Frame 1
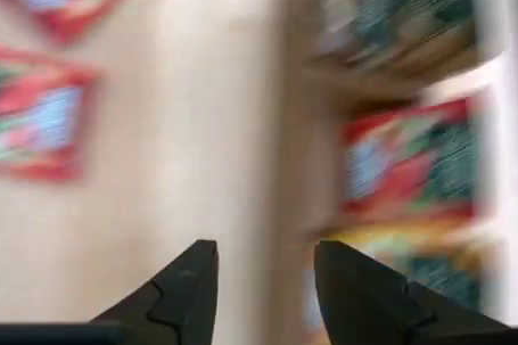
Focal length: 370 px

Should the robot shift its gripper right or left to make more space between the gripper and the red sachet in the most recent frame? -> Right
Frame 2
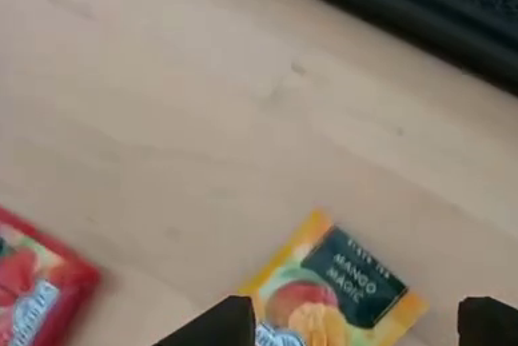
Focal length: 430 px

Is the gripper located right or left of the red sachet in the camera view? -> Right
